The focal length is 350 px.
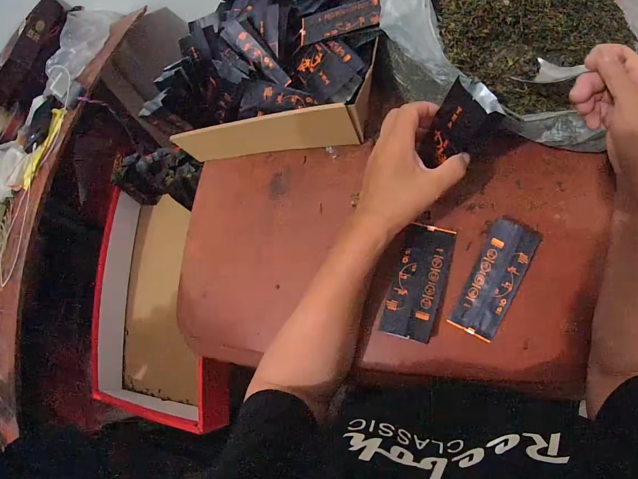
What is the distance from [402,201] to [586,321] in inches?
9.94

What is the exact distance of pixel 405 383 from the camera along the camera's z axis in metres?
0.34

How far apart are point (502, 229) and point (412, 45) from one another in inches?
8.97

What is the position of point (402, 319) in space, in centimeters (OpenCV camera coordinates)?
(8.8, 8.5, 34.9)

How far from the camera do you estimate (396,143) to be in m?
0.31

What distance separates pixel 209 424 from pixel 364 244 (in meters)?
0.40

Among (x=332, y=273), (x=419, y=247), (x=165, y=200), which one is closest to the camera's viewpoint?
(x=332, y=273)

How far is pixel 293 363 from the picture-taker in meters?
0.33

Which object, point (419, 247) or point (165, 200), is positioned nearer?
point (419, 247)

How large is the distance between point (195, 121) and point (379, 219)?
0.29m

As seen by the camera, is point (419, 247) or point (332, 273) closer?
point (332, 273)

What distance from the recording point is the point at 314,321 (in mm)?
330

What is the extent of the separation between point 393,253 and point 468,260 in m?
0.09

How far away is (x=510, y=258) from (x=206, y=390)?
1.625 feet

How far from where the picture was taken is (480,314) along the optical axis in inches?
13.29

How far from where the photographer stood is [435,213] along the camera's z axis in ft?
1.26

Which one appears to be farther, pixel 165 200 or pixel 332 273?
pixel 165 200

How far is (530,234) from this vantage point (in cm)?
32.7

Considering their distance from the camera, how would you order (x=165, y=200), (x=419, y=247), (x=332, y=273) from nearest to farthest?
(x=332, y=273) → (x=419, y=247) → (x=165, y=200)

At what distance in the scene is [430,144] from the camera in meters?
0.34

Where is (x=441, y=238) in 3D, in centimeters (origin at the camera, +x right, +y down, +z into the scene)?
(13.8, -0.2, 37.4)

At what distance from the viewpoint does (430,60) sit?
12.62 inches

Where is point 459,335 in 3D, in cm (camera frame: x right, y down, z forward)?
(15.0, 10.3, 34.1)
